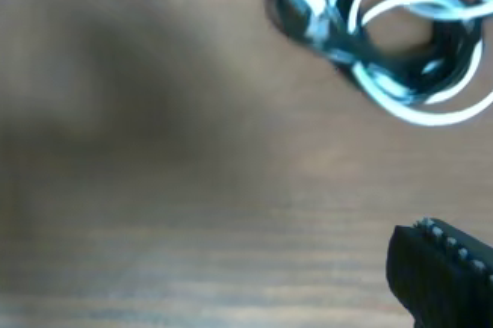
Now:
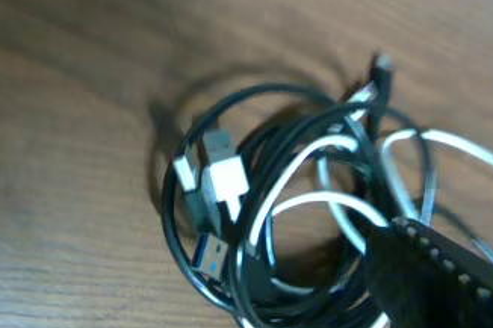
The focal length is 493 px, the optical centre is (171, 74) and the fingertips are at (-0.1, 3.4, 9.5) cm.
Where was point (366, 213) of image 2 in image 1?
[443, 1]
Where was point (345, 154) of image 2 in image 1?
out of view
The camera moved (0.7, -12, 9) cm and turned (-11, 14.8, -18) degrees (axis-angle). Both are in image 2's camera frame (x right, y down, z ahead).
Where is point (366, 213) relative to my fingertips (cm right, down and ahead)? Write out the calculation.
Same point in image 1: (443, 1)
Lens distortion: small
Without the rotation = (443, 1) rotated by (11, -14.8, 18) degrees = (324, -22)
Shift in y = -22 - 213 = -235 px
Pixels from centre = -22 - 74 = -96 px
Depth = (focal length * move down - pixels from centre * move ahead) / shift = (493 * (-12) - (-96) * 9) / (-235) = (-5916 - (-864)) / (-235) = -5052 / (-235) = 21.5 cm
Right of the camera = (x - centre x) * depth / focal length = (366 - 171) * 21.5 / 493 = 8.5 cm
Down from the camera = (y - centre y) * depth / focal length = (213 - 74) * 21.5 / 493 = 6.1 cm
Offset = (right, down, depth) - fingertips = (8.5, 6.1, 21.5) - (-0.1, 3.4, 9.5) = (8.6, 2.7, 12.0) cm
Between the fingers? no
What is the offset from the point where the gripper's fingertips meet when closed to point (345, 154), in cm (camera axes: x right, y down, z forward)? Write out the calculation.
Same point in image 1: out of view, so can't triangulate
Estimated depth: about 22.1 cm
Right of the camera = (x - centre x) * depth / focal length = (345 - 171) * 22.1 / 493 = 7.8 cm
Down from the camera = (y - centre y) * depth / focal length = (154 - 74) * 22.1 / 493 = 3.6 cm
Offset = (right, down, depth) - fingertips = (7.8, 3.6, 22.1) - (-0.1, 3.4, 9.5) = (7.9, 0.2, 12.6) cm
Between the fingers? no
